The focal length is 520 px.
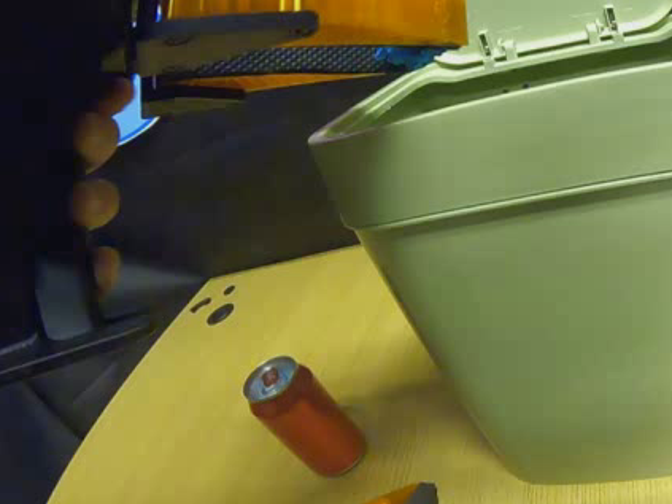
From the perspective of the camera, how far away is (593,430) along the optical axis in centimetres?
23.8

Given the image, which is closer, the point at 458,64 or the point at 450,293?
the point at 450,293

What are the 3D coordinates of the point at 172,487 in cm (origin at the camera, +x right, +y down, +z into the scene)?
(-21.2, 27.4, 49.8)

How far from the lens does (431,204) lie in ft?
0.631

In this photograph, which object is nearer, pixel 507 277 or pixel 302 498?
pixel 507 277

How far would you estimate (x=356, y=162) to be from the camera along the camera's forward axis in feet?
0.655

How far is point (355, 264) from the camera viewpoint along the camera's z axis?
74.3cm

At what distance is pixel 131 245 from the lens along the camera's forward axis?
92.9 cm

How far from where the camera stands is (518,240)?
7.33 inches

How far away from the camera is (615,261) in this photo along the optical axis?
173 mm

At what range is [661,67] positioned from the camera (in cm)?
12.8

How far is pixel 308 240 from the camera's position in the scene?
80.0 centimetres

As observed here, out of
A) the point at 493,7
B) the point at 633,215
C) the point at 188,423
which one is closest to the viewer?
the point at 633,215

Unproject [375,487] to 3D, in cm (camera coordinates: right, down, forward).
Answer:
(1.7, 21.0, 37.4)

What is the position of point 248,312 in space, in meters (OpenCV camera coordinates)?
(-0.140, 0.100, 0.784)

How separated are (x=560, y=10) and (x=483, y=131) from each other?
0.658 feet

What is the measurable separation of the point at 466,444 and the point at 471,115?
30.4 cm

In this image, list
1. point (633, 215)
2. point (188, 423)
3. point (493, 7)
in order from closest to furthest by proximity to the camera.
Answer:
point (633, 215)
point (493, 7)
point (188, 423)

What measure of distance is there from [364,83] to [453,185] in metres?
0.426

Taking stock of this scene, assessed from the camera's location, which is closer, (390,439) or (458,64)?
(458,64)

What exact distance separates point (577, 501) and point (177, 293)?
34.36 inches

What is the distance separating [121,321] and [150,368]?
0.256m

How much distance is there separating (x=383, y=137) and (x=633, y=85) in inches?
3.59
